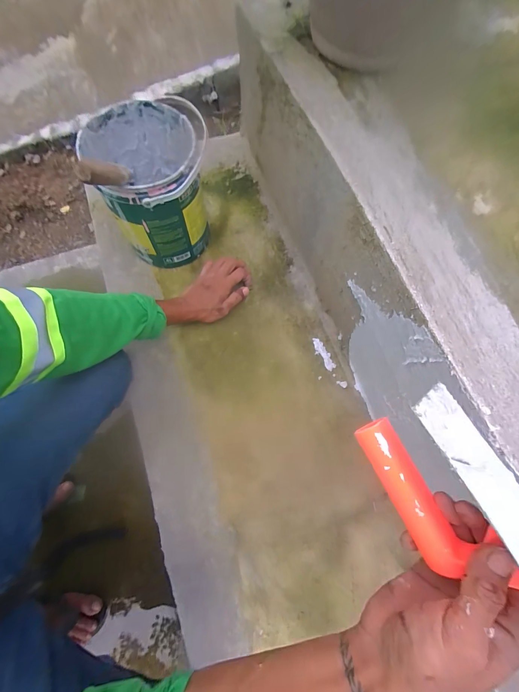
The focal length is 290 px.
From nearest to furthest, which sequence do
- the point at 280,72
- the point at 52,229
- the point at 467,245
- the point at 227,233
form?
1. the point at 467,245
2. the point at 280,72
3. the point at 227,233
4. the point at 52,229

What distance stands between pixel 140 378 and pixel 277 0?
664 mm

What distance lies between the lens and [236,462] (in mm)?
489

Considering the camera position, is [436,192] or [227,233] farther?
[227,233]

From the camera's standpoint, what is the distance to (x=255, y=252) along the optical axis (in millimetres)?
618

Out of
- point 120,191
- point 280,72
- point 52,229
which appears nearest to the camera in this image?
point 120,191

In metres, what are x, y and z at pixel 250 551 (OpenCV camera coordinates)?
(-0.014, 0.320, 0.456)

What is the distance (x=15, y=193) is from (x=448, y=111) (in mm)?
1743

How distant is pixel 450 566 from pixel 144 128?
2.220ft

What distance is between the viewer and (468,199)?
0.369 meters

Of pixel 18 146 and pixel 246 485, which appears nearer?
pixel 246 485

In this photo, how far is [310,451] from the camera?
0.497m

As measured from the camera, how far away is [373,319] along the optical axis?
1.357 feet

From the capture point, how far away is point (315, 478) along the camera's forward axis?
1.591ft

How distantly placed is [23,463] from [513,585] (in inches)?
20.81

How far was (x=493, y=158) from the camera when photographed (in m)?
0.388

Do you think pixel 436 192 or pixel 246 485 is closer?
pixel 436 192

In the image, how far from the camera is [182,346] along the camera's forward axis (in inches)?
21.56

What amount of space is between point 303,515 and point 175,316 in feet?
1.272

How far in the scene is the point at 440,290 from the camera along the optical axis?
0.324 m

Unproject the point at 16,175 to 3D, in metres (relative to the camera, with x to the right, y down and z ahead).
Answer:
(-1.150, -0.807, 1.386)

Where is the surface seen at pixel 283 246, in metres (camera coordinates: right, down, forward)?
(0.051, -0.212, 0.625)

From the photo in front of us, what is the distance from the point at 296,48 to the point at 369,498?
2.381 ft
